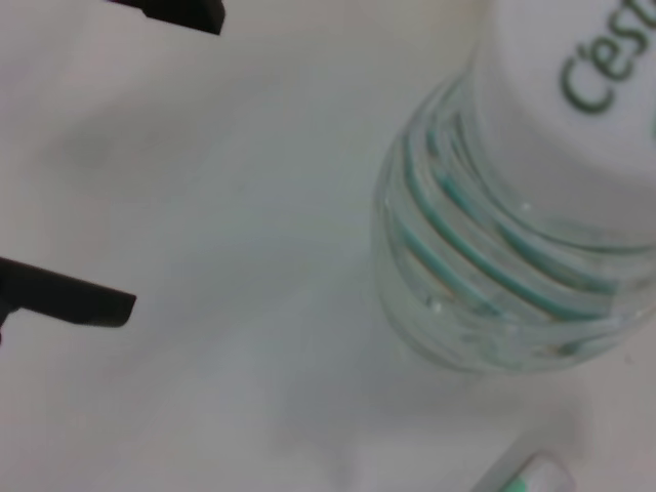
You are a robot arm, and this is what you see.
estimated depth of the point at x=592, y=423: 21.1 cm
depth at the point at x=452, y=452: 21.2 cm
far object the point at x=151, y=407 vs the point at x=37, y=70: the point at x=37, y=70
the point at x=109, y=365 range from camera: 22.8 cm
